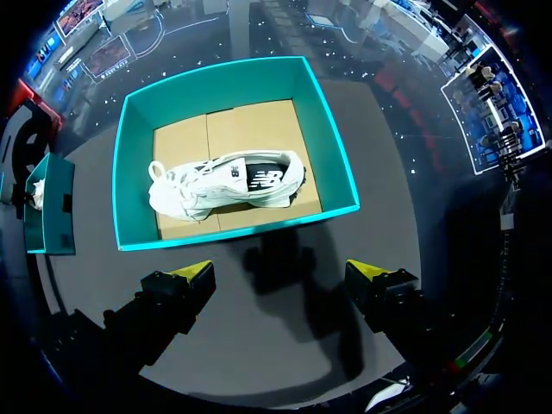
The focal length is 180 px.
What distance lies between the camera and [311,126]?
0.331m

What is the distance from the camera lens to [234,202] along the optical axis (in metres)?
0.271

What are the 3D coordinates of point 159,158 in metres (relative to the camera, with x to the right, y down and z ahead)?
(-0.274, -0.093, 0.347)

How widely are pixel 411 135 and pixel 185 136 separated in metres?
0.655

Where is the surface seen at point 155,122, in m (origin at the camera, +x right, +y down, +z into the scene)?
(-0.294, -0.182, 0.333)

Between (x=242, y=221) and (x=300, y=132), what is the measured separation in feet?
0.760

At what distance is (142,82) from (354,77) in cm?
70.5

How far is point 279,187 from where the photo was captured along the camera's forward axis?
0.858 feet

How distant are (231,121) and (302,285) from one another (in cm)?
38.8

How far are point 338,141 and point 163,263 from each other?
0.411 m

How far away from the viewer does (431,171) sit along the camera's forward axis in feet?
1.461

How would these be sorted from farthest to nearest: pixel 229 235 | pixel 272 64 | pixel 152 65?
pixel 152 65 > pixel 272 64 > pixel 229 235

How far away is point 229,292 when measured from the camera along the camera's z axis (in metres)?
0.328

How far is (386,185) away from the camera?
40.9 centimetres

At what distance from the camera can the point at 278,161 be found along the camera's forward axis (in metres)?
0.311

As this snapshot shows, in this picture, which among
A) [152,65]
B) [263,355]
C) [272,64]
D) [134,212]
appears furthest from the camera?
[152,65]

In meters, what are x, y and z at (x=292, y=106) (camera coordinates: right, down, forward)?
(0.031, -0.223, 0.402)

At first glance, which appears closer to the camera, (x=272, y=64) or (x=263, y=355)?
(x=272, y=64)

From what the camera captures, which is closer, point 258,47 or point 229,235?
point 229,235

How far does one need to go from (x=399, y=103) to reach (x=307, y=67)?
43.3 centimetres

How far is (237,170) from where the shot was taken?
262 millimetres

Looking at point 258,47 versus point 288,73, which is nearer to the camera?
point 288,73

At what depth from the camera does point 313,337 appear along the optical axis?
327mm
